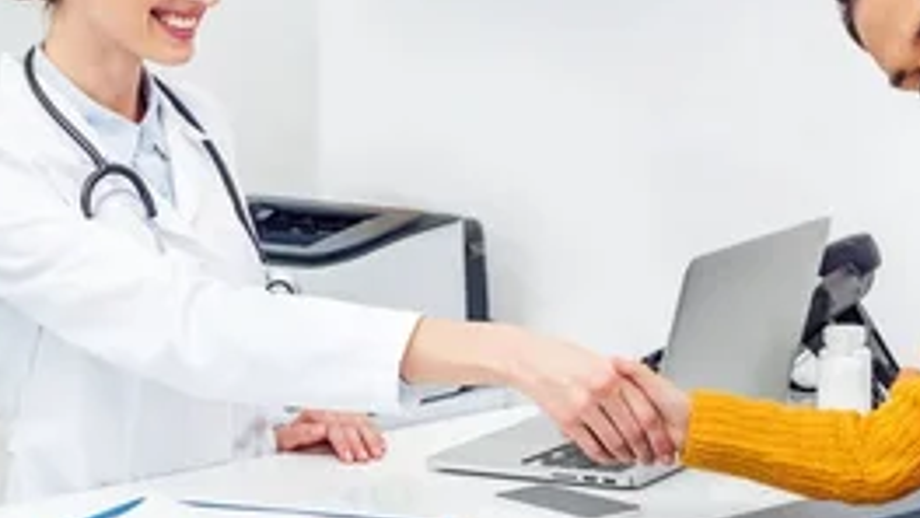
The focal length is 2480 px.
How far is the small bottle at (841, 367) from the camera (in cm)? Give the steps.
Endpoints: (845, 323), (845, 411)
Actual size ≈ 8.1 cm
Size in the image = 411 - 323 = 88 px
Depth = focal length · actual size / size in the image = 2480 · 8.1 / 88 = 228.3 cm
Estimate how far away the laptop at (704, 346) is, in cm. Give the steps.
Endpoints: (484, 477), (825, 219)
Actual size ≈ 37.6 cm
Size in the image = √((825 - 484)² + (477 - 219)²) = 428 px
Depth = focal length · actual size / size in the image = 2480 · 37.6 / 428 = 217.9 cm
